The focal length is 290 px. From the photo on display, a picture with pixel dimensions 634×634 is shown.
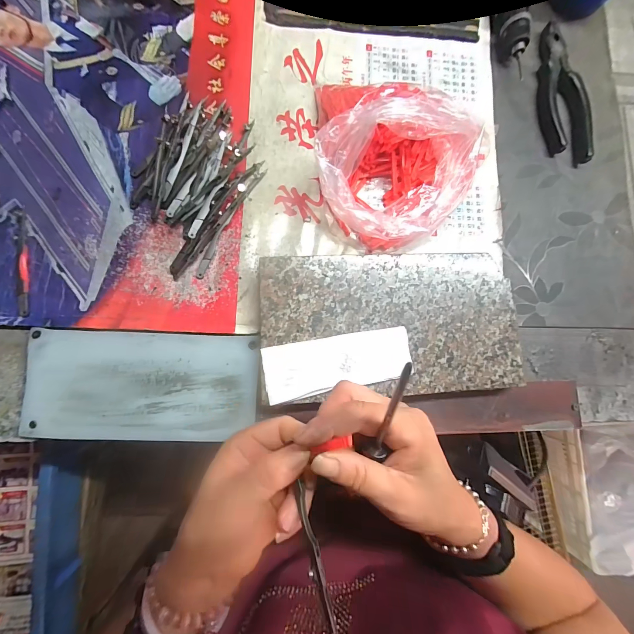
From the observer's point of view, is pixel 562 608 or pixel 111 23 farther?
pixel 111 23

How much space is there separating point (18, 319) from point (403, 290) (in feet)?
1.153

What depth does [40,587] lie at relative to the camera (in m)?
0.329

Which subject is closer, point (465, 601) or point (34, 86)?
point (465, 601)

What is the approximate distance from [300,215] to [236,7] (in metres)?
0.250

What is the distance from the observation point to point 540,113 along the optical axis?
340 millimetres

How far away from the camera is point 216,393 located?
10.37 inches

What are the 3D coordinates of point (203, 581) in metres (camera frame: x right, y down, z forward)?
(-0.075, 0.176, 0.193)

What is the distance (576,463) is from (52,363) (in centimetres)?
103.1

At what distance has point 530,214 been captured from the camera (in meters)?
0.324

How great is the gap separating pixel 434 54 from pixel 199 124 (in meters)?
0.283

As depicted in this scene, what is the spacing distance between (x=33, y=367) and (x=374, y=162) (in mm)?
373

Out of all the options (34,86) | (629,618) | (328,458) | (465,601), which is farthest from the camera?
(629,618)

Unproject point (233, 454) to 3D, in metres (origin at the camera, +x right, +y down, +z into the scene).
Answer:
(-0.060, 0.098, 0.207)

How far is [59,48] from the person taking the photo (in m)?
0.298

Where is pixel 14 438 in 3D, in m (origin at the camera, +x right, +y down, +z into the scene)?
(-0.264, 0.106, 0.252)

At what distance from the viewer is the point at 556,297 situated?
0.309 m

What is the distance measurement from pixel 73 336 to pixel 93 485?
0.304 metres

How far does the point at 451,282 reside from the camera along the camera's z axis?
0.909ft

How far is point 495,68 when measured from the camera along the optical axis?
340 mm

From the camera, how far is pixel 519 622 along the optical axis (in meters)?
0.225

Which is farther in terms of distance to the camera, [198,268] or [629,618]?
[629,618]

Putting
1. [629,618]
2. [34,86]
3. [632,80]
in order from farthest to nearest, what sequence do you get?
[629,618] → [632,80] → [34,86]
